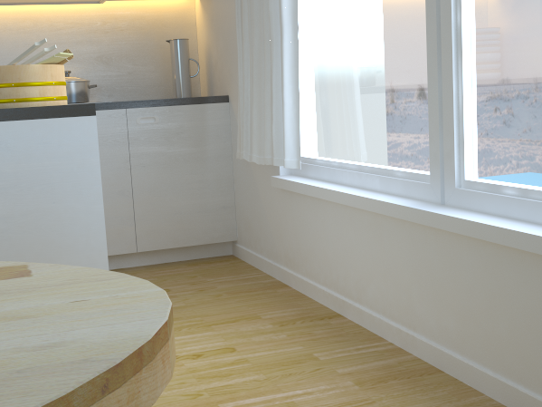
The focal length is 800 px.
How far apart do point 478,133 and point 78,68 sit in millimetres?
3020

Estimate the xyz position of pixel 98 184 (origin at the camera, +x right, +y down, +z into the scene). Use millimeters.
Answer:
(-569, -62, 2620)

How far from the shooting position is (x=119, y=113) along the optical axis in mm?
4406

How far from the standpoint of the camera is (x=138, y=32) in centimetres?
498

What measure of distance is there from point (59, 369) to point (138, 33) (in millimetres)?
4502

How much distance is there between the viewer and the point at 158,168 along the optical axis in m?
4.52

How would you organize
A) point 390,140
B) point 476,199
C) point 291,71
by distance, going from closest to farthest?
point 476,199 < point 390,140 < point 291,71

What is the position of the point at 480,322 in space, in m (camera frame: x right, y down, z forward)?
(0.64, 0.36, 2.47)

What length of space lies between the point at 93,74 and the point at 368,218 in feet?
8.12

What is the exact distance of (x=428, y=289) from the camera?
2742mm

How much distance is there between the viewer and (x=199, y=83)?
5.15m

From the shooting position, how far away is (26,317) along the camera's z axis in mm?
861

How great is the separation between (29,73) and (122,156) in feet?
6.06

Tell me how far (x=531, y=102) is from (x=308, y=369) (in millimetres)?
1156

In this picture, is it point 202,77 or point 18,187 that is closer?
point 18,187

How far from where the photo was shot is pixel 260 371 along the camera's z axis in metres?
2.78

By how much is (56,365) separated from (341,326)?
2.62 metres

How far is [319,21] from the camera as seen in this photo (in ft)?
11.7

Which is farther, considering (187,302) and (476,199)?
(187,302)

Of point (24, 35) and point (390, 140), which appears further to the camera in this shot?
point (24, 35)

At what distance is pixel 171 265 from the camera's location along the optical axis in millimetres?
4611

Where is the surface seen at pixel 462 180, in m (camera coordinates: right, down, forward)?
(0.62, -0.07, 2.62)

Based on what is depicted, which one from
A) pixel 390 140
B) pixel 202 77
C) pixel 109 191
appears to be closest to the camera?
pixel 390 140
